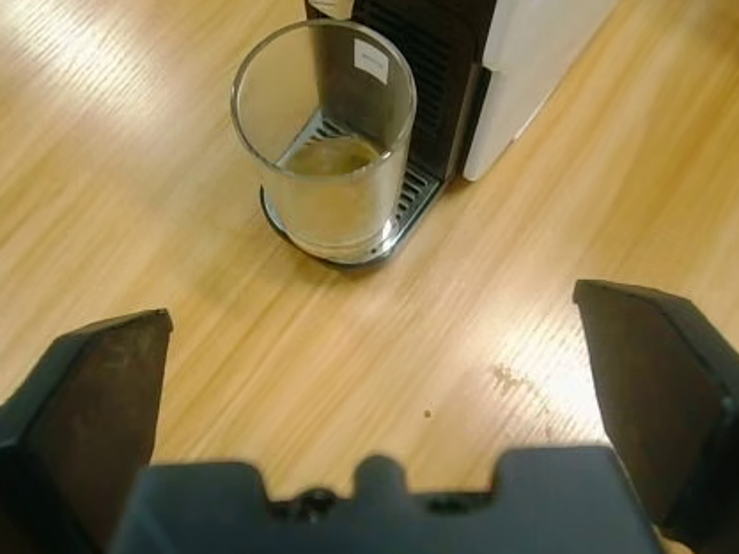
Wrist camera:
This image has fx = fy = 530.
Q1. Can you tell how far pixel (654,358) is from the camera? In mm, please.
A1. Approx. 91 mm

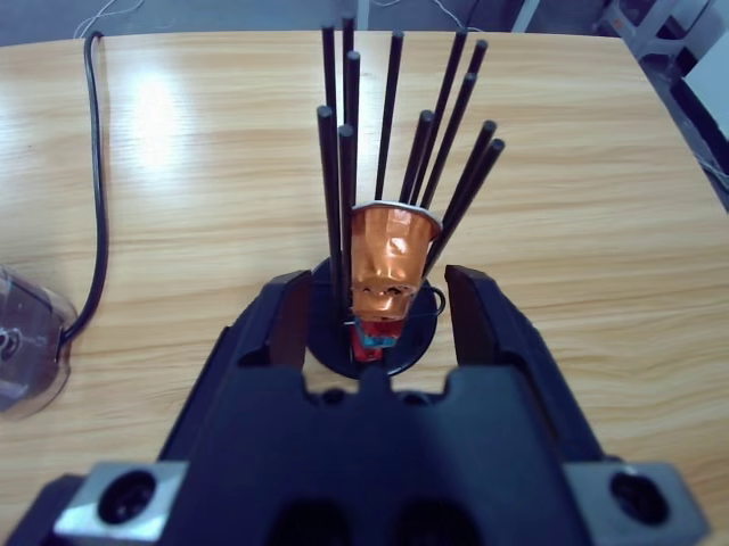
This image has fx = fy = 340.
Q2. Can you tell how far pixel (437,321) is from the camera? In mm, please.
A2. Approx. 278 mm

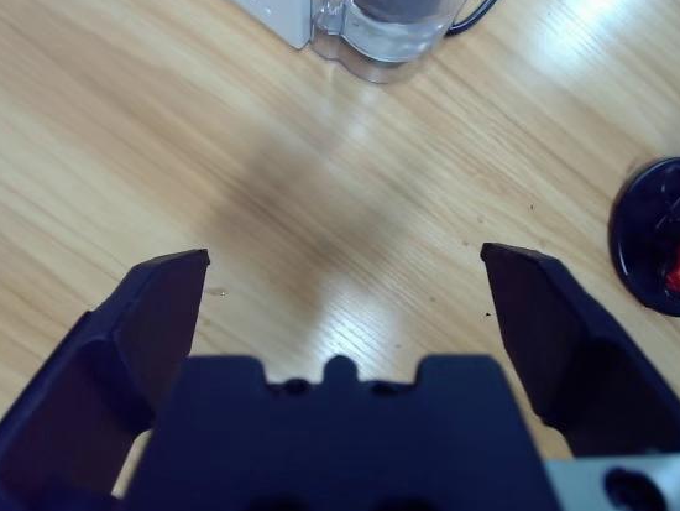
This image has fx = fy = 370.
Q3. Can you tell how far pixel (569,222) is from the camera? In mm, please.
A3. Approx. 253 mm

